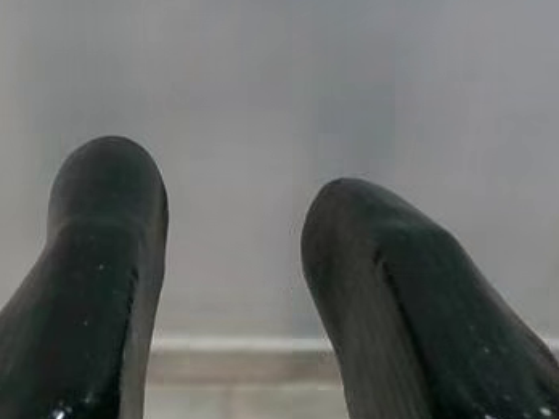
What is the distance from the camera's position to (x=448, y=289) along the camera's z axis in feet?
0.231

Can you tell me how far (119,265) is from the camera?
68mm

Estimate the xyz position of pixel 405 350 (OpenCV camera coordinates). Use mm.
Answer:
(12, 14, 68)

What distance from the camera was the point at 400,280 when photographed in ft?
0.238

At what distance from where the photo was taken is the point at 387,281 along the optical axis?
0.240 feet

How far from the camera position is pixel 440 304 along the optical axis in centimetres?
6.9

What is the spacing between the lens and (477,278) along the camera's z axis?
0.243 ft

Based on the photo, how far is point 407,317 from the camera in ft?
0.226

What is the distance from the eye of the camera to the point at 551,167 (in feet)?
2.640

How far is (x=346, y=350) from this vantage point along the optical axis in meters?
0.085
